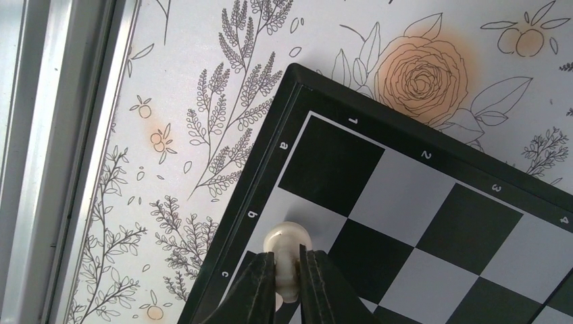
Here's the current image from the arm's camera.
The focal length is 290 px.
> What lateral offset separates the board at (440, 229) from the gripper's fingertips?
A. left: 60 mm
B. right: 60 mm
B. right: 60 mm
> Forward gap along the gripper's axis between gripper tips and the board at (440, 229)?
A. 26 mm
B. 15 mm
A. 26 mm
